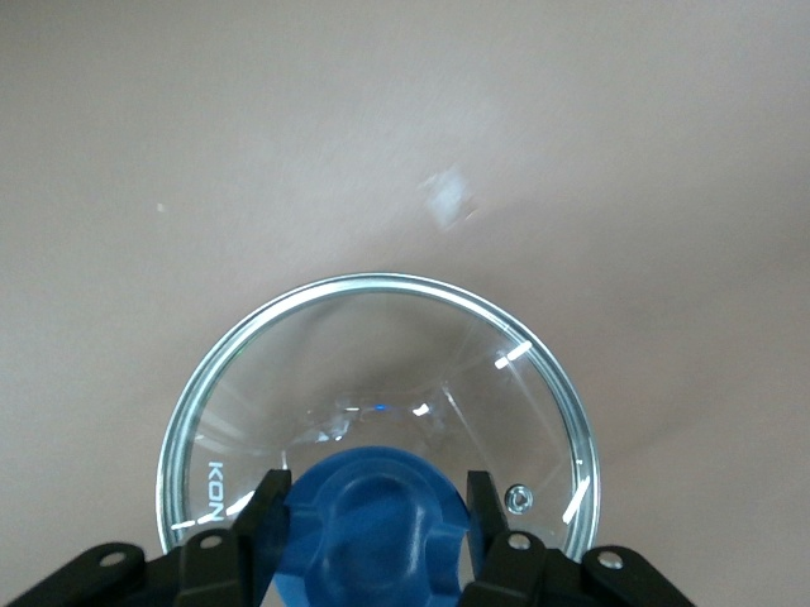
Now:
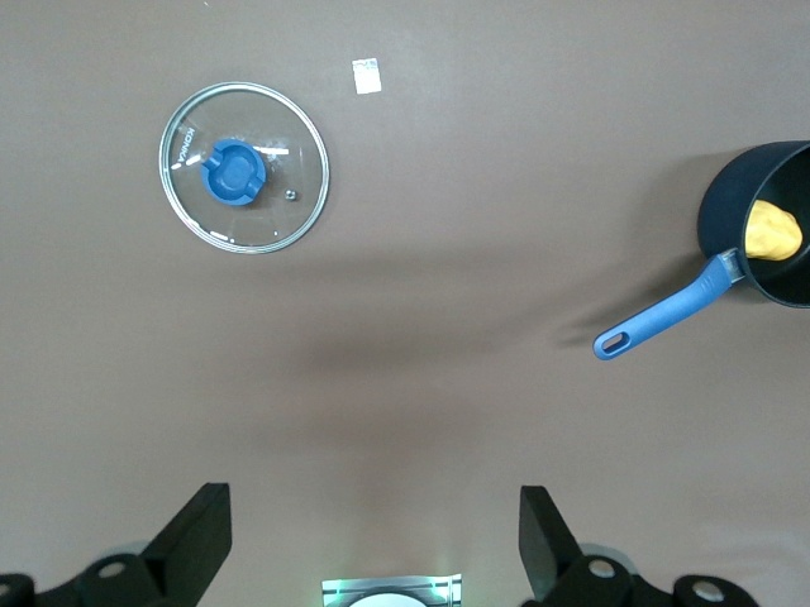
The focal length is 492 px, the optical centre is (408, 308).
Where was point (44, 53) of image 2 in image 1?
out of view
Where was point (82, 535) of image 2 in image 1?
out of view
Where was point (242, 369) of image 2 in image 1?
out of view
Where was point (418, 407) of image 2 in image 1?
out of view
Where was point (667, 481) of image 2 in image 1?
out of view
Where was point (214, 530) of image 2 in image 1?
on the gripper
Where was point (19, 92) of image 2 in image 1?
out of view
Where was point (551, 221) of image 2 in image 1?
out of view
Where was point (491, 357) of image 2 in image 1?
out of view
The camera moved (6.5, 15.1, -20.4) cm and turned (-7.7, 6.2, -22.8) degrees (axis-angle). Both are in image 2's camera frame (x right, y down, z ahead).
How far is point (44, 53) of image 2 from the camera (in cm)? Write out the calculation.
Same point in image 1: out of view, so can't triangulate
Estimated depth ≈ 46.5 cm
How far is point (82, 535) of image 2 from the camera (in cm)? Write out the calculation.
Same point in image 1: out of view, so can't triangulate
Estimated depth ≈ 64.4 cm
